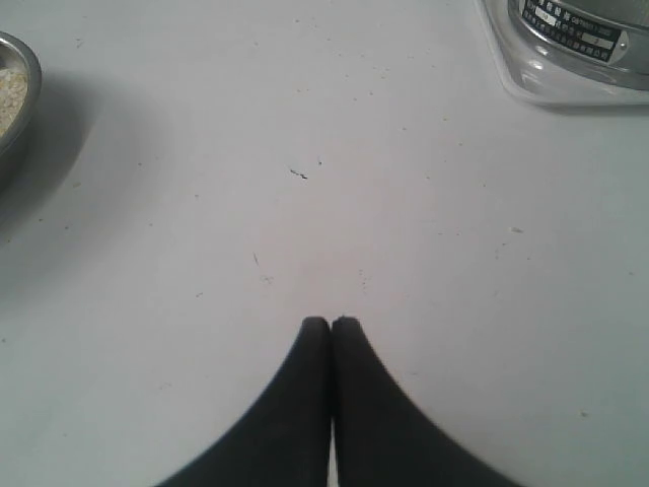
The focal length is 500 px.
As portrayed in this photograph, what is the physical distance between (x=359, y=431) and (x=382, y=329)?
0.567 ft

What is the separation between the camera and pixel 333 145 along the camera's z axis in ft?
1.101

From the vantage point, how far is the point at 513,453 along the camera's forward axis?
20.2 cm

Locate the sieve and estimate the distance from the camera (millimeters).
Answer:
(578, 15), 342 millimeters

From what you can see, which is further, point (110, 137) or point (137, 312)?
point (110, 137)

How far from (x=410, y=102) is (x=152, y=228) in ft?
0.657

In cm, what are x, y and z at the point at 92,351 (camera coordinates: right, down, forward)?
(-11.0, 6.2, 24.1)

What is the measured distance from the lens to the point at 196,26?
1.474 ft

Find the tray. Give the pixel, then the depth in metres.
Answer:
(549, 89), 0.363 metres

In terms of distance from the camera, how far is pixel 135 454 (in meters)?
0.209

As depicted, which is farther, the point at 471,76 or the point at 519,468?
the point at 471,76

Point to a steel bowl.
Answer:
(13, 102)

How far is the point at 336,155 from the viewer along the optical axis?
0.329m

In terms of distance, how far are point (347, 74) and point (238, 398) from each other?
0.862 feet

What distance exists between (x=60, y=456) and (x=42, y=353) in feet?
0.174

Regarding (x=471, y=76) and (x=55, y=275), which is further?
(x=471, y=76)

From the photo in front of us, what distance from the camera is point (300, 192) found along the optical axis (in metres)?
0.307

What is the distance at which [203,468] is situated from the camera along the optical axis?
62mm

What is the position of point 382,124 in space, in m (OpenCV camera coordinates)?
(0.042, -0.068, 0.349)

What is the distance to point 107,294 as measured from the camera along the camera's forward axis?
0.262 metres
